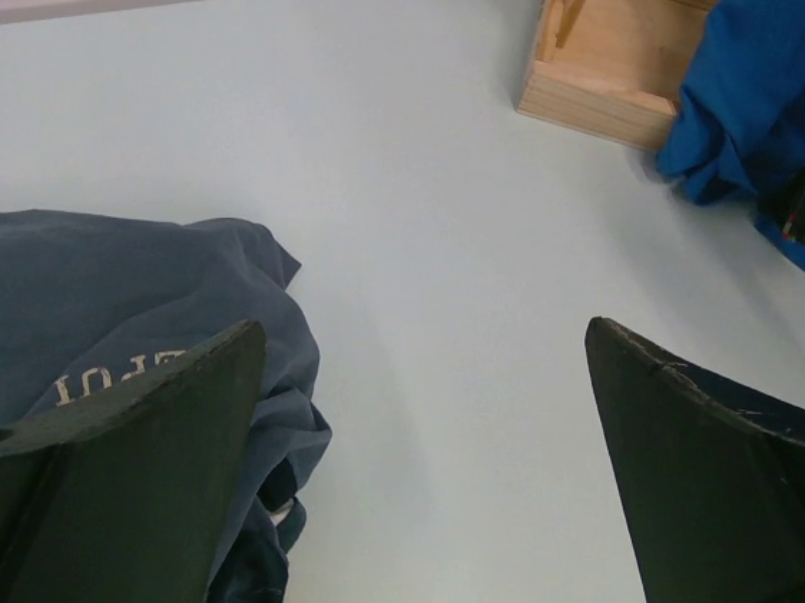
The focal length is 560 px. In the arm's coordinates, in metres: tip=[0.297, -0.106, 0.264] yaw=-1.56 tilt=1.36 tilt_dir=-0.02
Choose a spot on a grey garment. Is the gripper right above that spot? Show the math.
Grey garment: at (83, 300)
Where the gripper would land: (379, 468)
Gap right in the image ~ -0.179 m
Gap up in the image ~ 0.080 m
Image right, in the arm's axes = (cos(yaw), sin(yaw)) = (cos(-1.56), sin(-1.56)) = (0.011, -1.000)
Image up, in the arm's axes = (-sin(yaw), cos(yaw)) = (1.000, 0.011)
Move = gap right * image right + gap up * image up = -0.179 * (0.011, -1.000) + 0.080 * (1.000, 0.011) = (0.078, 0.180) m
Target = tip + move = (0.297, -0.106) + (0.078, 0.180) = (0.375, 0.074) m
Distance to move = sqrt(0.078**2 + 0.180**2) = 0.196 m
Lined up (within 0.02 m)? 0.196 >= 0.02, so no
